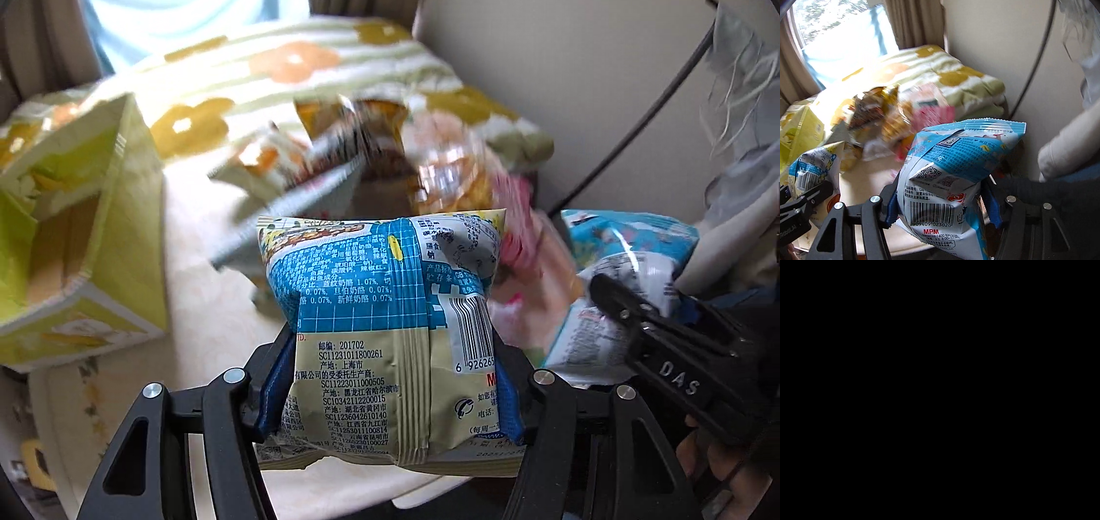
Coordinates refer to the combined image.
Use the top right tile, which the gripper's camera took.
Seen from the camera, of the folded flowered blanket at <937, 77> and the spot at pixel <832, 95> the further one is the spot at pixel <832, 95>.
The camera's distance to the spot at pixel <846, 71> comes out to 100.5 cm.
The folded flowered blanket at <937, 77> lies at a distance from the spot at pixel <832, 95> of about 80.4 cm.
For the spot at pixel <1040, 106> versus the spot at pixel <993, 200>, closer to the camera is the spot at pixel <993, 200>.
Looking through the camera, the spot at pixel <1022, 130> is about 7.6 cm away.
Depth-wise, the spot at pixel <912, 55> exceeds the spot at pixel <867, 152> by 63.2 cm.
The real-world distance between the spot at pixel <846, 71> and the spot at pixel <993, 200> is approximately 150.3 cm.
